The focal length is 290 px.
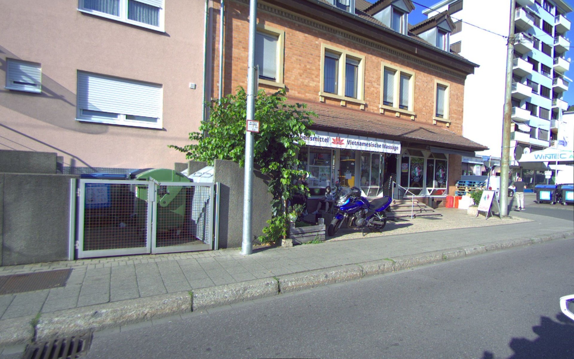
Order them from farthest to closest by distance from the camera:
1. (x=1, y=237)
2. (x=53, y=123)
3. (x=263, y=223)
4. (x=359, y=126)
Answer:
(x=359, y=126), (x=53, y=123), (x=263, y=223), (x=1, y=237)

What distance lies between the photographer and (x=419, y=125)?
14341 mm

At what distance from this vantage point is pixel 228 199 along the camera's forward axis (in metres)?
5.62

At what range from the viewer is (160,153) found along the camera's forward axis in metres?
8.92

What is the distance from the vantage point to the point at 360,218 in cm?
755

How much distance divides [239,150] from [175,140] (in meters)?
3.66

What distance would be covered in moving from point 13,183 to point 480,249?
8.95 m

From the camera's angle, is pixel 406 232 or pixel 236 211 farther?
pixel 406 232

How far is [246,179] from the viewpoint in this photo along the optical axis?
5.27 meters

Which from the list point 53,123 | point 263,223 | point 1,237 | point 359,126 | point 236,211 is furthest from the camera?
point 359,126

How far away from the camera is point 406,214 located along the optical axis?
11316 mm

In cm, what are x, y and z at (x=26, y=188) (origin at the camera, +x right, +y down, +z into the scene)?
(-378, 9, 424)

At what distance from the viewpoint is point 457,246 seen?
6528 mm

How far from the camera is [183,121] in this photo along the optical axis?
920cm

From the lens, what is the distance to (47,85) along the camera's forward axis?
24.7 ft

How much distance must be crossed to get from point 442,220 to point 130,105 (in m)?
10.8

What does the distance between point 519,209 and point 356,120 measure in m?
11.8

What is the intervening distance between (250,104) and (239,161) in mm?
1034

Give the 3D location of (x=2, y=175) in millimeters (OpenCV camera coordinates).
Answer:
(-3994, -87, 4097)

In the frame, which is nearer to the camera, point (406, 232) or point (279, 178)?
point (279, 178)

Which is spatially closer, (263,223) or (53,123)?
(263,223)

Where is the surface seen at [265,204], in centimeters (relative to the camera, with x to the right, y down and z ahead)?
(-49, 45, 617)

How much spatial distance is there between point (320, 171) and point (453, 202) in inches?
361
